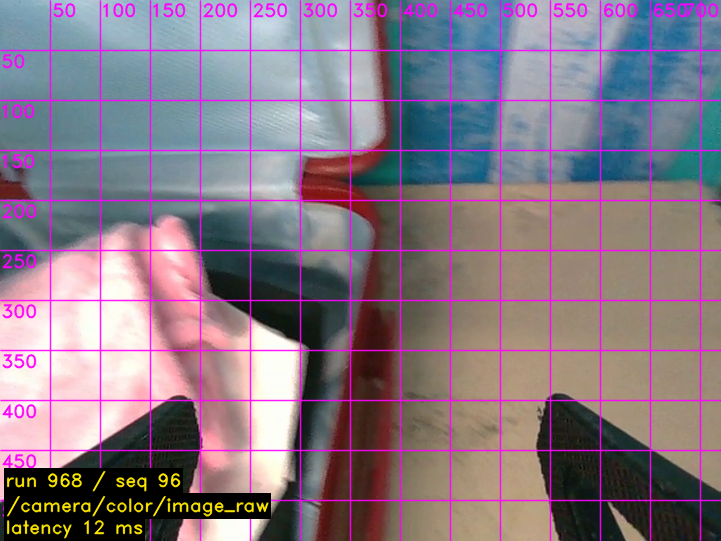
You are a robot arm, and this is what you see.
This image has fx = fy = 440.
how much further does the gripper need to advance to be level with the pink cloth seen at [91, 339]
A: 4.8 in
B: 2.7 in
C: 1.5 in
A: 4.8 in
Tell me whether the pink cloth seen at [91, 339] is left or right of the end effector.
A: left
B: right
A: left
